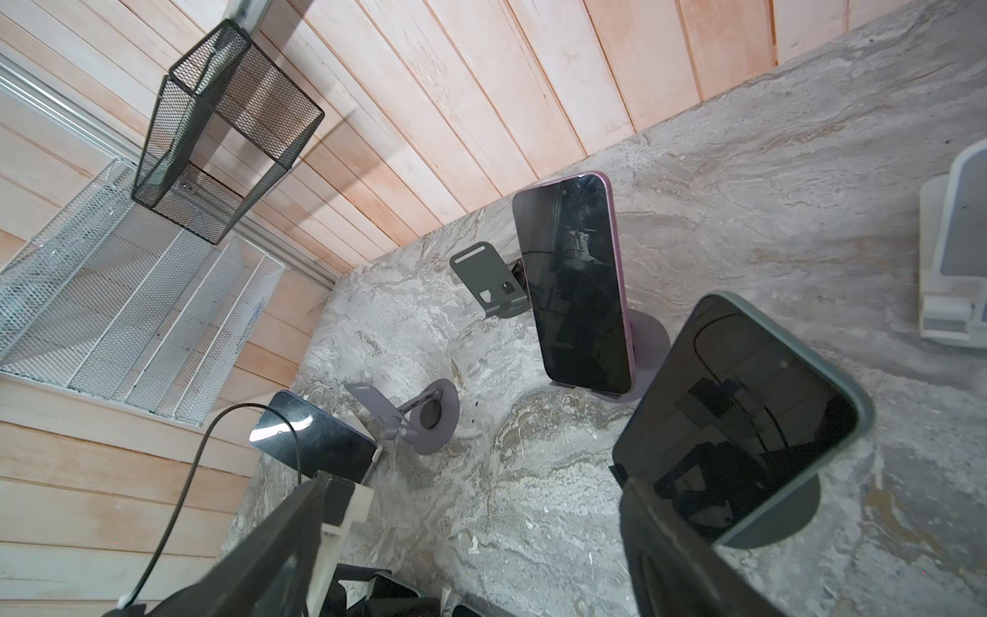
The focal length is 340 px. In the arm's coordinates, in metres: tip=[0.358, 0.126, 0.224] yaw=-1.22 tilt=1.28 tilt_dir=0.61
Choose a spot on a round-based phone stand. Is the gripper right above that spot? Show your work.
Round-based phone stand: pixel (785, 523)
Spot straight below the gripper: (679, 566)
Gap right in the picture ≈ 0.064 m
Gap up in the picture ≈ 0.014 m
Picture right, in the arm's axes = (cos(yaw), sin(yaw)) = (cos(-1.22), sin(-1.22)) = (0.344, -0.939)
Picture up, in the arm's axes = (-sin(yaw), cos(yaw)) = (0.939, 0.344)
Move = gap right × picture right + gap up × picture up = 0.064 × (0.344, -0.939) + 0.014 × (0.939, 0.344) = (0.035, -0.055) m
Target = tip + move = (0.358, 0.126) + (0.035, -0.055) = (0.393, 0.071) m
Distance to move = √(0.035² + (-0.055)²) = 0.065 m
Lined up (within 0.02 m)? 0.065 ≥ 0.02, so no
